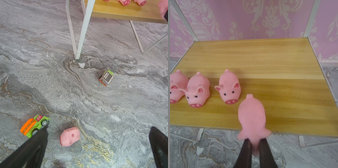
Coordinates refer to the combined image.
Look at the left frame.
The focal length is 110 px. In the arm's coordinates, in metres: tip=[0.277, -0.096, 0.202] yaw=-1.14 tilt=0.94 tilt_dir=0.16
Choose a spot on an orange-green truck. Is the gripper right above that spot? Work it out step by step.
Orange-green truck: pixel (35, 125)
Where the gripper would land: (72, 126)
Error right in the picture ≈ -0.078 m
Error up in the picture ≈ 0.003 m
Picture right, in the arm's axes = (cos(yaw), sin(yaw)) = (cos(-1.14), sin(-1.14)) = (0.418, -0.909)
Picture up, in the arm's axes = (-sin(yaw), cos(yaw)) = (0.909, 0.418)
Move = error right · picture right + error up · picture up = -0.078 · (0.418, -0.909) + 0.003 · (0.909, 0.418) = (-0.030, 0.072) m
New position = tip + move = (0.277, -0.096) + (-0.030, 0.072) = (0.247, -0.024) m
Distance to move = √((-0.030)² + 0.072²) = 0.078 m
Lined up (within 0.02 m)? 0.078 ≥ 0.02, so no
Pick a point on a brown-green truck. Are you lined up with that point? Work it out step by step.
Brown-green truck: pixel (106, 78)
Where the gripper would land: (72, 126)
Error right in the picture ≈ 0.078 m
Error up in the picture ≈ 0.117 m
Picture right, in the arm's axes = (cos(yaw), sin(yaw)) = (cos(-1.14), sin(-1.14)) = (0.418, -0.909)
Picture up, in the arm's axes = (-sin(yaw), cos(yaw)) = (0.909, 0.418)
Move = error right · picture right + error up · picture up = 0.078 · (0.418, -0.909) + 0.117 · (0.909, 0.418) = (0.139, -0.022) m
New position = tip + move = (0.277, -0.096) + (0.139, -0.022) = (0.416, -0.118) m
Distance to move = √(0.139² + (-0.022)²) = 0.141 m
Lined up (within 0.02 m)? 0.141 ≥ 0.02, so no
